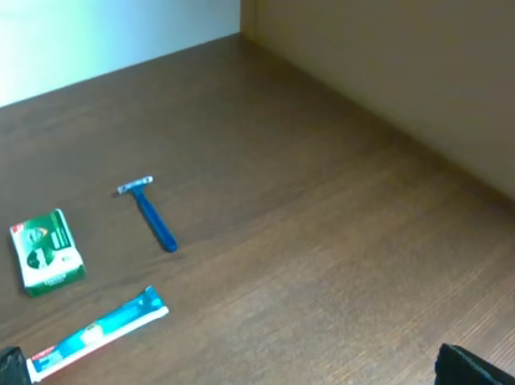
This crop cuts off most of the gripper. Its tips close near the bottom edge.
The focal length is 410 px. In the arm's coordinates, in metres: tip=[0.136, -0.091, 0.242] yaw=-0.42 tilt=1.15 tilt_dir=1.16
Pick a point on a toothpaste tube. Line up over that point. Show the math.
Toothpaste tube: pixel (98, 334)
Spot straight below the gripper: below the picture
Offset right in the picture ≈ -0.115 m
Offset up in the picture ≈ 0.125 m
Picture right, in the arm's axes = (cos(yaw), sin(yaw)) = (cos(-0.42), sin(-0.42)) = (0.913, -0.408)
Picture up, in the arm's axes = (-sin(yaw), cos(yaw)) = (0.408, 0.913)
Move = offset right * picture right + offset up * picture up = -0.115 * (0.913, -0.408) + 0.125 * (0.408, 0.913) = (-0.054, 0.161) m
New position = tip + move = (0.136, -0.091) + (-0.054, 0.161) = (0.082, 0.070) m
Distance to move = sqrt((-0.054)^2 + 0.161^2) = 0.170 m
Lined up to begin with (within 0.02 m)? 0.170 >= 0.02, so no
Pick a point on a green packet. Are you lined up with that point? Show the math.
Green packet: pixel (47, 250)
Spot straight below the gripper: below the picture
Offset right in the picture ≈ -0.182 m
Offset up in the picture ≈ 0.212 m
Picture right, in the arm's axes = (cos(yaw), sin(yaw)) = (cos(-0.42), sin(-0.42)) = (0.913, -0.408)
Picture up, in the arm's axes = (-sin(yaw), cos(yaw)) = (0.408, 0.913)
Move = offset right * picture right + offset up * picture up = -0.182 * (0.913, -0.408) + 0.212 * (0.408, 0.913) = (-0.080, 0.268) m
New position = tip + move = (0.136, -0.091) + (-0.080, 0.268) = (0.056, 0.177) m
Distance to move = sqrt((-0.080)^2 + 0.268^2) = 0.280 m
Lined up (within 0.02 m)? 0.280 >= 0.02, so no
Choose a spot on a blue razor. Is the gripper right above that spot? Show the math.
Blue razor: pixel (153, 215)
Spot straight below the gripper: below the picture
Offset right in the picture ≈ -0.086 m
Offset up in the picture ≈ 0.278 m
Picture right, in the arm's axes = (cos(yaw), sin(yaw)) = (cos(-0.42), sin(-0.42)) = (0.913, -0.408)
Picture up, in the arm's axes = (-sin(yaw), cos(yaw)) = (0.408, 0.913)
Move = offset right * picture right + offset up * picture up = -0.086 * (0.913, -0.408) + 0.278 * (0.408, 0.913) = (0.035, 0.289) m
New position = tip + move = (0.136, -0.091) + (0.035, 0.289) = (0.171, 0.198) m
Distance to move = sqrt(0.035^2 + 0.289^2) = 0.291 m
Lined up (within 0.02 m)? 0.291 >= 0.02, so no
